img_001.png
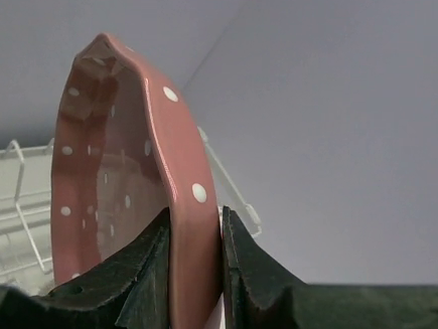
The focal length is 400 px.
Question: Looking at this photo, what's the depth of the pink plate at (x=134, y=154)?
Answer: 0.204 m.

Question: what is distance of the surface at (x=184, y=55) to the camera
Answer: 0.718 m.

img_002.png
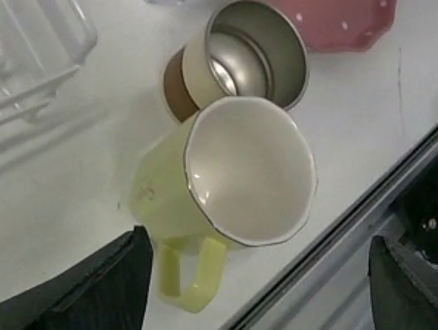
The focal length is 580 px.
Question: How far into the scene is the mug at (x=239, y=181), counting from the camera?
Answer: 0.329 m.

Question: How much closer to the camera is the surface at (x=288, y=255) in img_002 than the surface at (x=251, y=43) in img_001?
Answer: 0.240 m.

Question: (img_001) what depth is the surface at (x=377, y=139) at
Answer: 0.572 m.

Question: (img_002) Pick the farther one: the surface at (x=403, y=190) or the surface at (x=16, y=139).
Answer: The surface at (x=403, y=190).

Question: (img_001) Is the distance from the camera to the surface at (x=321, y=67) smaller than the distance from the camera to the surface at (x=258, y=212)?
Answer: Yep.

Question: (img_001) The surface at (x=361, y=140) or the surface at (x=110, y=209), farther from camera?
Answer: The surface at (x=361, y=140).

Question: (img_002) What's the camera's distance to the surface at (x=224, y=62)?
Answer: 0.438 m.

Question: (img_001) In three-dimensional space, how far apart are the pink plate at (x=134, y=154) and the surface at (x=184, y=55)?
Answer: 0.549 m.

